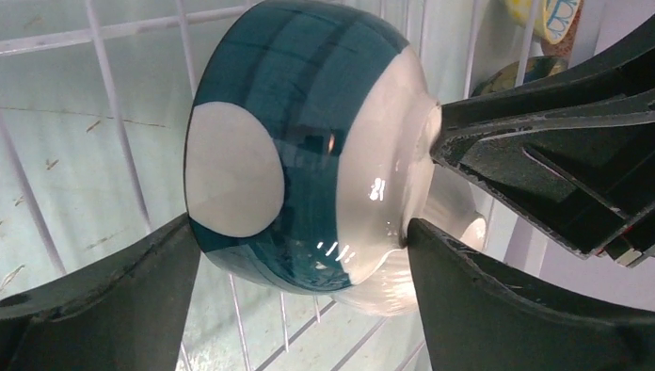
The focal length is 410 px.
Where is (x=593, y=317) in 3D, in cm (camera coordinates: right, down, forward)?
(3.8, 1.9, 6.0)

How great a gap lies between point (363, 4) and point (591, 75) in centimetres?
12.6

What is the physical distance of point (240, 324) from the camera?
240mm

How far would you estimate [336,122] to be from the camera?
4.33 inches

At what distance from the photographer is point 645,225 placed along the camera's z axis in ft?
0.576

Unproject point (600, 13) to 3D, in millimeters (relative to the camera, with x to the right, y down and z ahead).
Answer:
(144, -91, 217)

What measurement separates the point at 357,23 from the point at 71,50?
0.315ft

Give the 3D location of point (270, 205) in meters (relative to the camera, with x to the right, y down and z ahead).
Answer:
(-0.016, 0.006, 0.114)

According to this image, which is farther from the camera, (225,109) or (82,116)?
(82,116)

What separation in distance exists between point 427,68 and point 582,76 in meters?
0.147

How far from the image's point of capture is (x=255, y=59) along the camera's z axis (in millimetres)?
113

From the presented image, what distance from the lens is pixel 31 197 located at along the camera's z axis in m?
0.134

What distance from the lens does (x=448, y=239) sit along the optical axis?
11.8 cm

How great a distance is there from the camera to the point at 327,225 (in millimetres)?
116

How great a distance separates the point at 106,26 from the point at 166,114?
1.55 inches

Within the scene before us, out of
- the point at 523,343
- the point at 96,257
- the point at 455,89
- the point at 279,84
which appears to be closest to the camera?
the point at 523,343

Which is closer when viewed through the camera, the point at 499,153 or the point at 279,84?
the point at 279,84

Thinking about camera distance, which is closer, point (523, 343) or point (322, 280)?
point (523, 343)

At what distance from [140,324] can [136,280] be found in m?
0.011

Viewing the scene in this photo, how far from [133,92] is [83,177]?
37 mm

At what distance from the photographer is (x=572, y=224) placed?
0.179 meters

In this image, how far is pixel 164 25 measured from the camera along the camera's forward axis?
6.00 inches

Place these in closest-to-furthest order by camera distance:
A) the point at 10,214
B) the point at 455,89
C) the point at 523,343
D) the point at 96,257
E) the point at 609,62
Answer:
the point at 523,343 → the point at 10,214 → the point at 96,257 → the point at 609,62 → the point at 455,89
